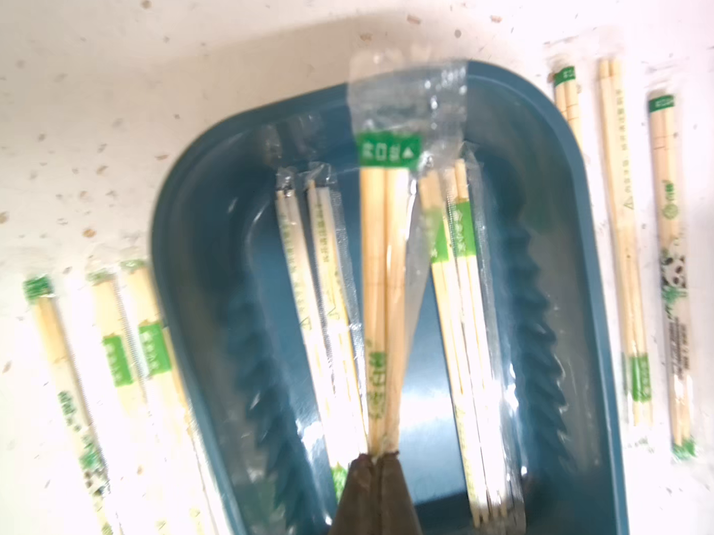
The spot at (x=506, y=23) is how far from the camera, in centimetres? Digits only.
17.7
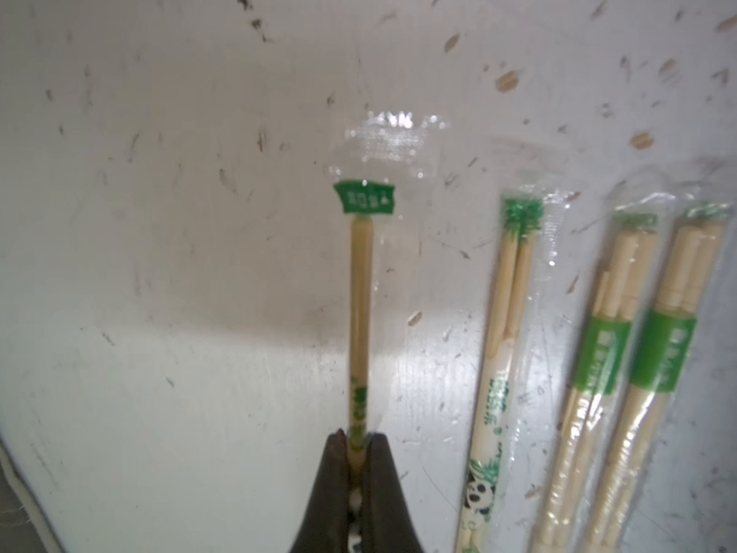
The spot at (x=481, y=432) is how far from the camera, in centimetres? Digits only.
12.3
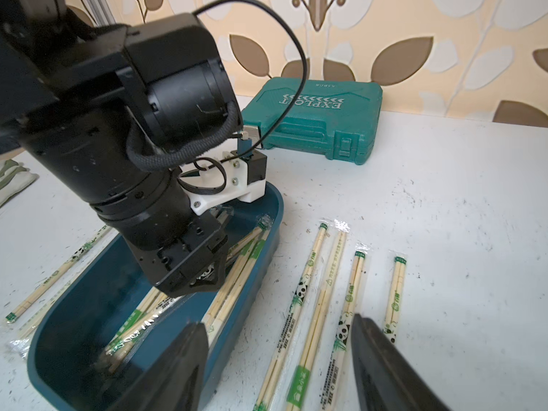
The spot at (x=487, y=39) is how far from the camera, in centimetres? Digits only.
39.7
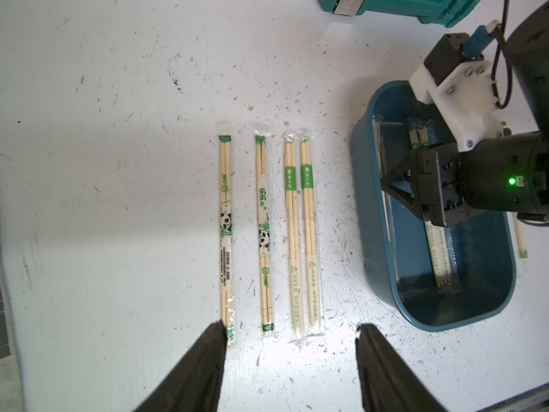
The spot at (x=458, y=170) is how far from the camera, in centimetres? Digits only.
18.6
